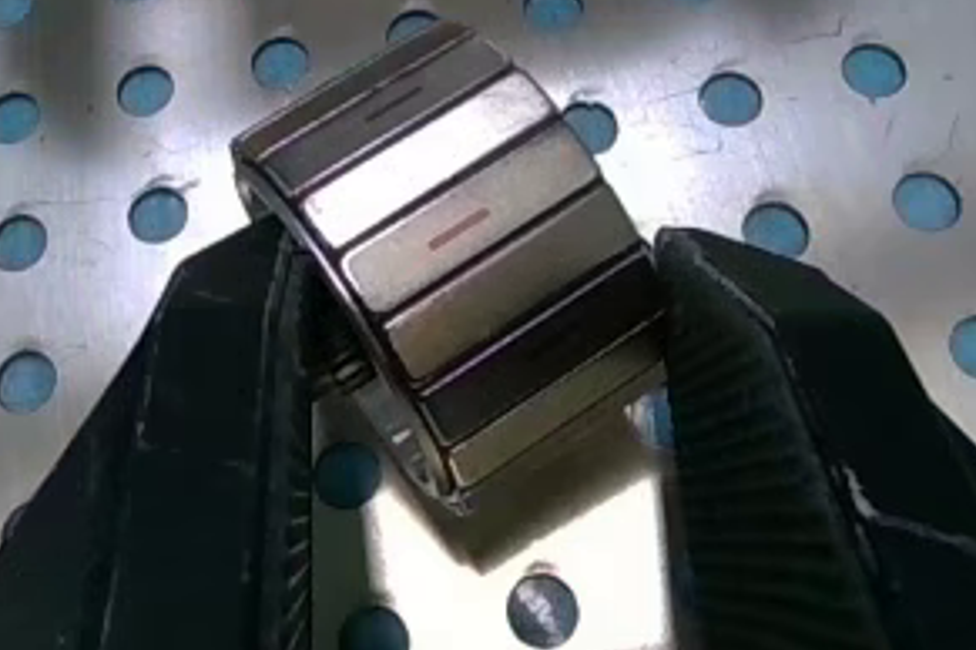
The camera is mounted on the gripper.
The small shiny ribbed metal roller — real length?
1.3 in
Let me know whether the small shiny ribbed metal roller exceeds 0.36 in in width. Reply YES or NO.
YES
